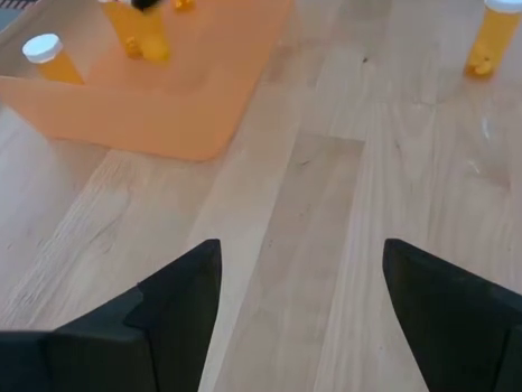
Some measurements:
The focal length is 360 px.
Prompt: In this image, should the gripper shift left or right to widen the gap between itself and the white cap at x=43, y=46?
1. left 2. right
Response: 2

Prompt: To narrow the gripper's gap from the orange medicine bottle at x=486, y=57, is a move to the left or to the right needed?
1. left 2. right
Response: 2

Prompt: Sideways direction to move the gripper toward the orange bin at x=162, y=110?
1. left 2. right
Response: 1

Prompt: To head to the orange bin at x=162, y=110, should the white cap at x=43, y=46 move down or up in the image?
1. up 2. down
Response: 2

